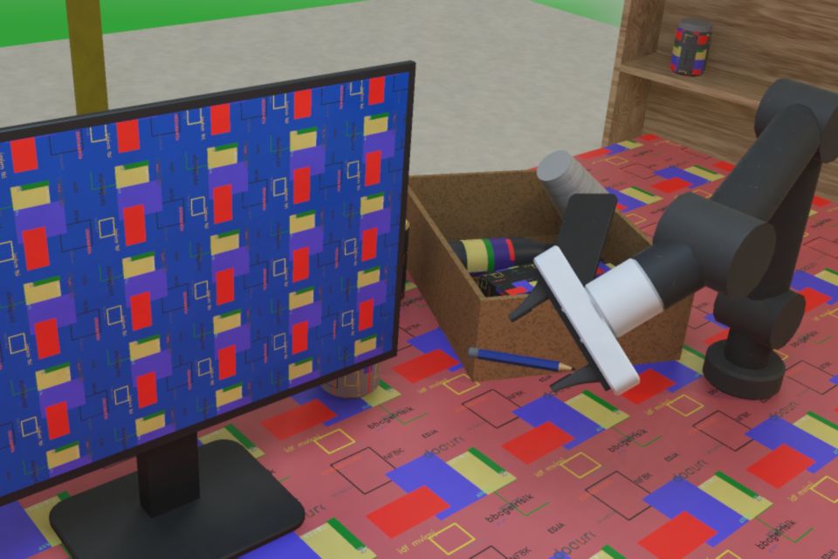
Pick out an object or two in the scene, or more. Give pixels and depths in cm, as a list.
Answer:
- monitor (192,297): 93.1 cm
- phone (586,231): 139.5 cm

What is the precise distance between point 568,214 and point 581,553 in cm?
54.2

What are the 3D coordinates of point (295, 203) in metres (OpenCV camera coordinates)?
(-0.118, -0.073, 0.964)

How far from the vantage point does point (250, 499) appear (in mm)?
1059

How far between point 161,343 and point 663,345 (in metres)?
0.711

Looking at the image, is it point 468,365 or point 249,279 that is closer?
point 249,279

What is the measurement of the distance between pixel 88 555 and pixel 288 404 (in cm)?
32.2

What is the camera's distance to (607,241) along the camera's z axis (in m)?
1.541

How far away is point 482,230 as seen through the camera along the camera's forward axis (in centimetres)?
165.6

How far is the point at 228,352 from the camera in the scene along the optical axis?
0.986m

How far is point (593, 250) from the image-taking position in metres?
1.374

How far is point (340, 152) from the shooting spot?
97.4 cm

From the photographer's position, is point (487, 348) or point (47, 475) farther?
point (487, 348)

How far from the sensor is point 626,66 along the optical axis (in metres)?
2.296

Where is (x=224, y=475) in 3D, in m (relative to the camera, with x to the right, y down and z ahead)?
(-0.209, 0.211, 1.090)

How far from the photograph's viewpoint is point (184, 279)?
91.7 centimetres

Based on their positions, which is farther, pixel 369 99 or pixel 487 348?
pixel 487 348

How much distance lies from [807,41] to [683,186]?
20.67 inches
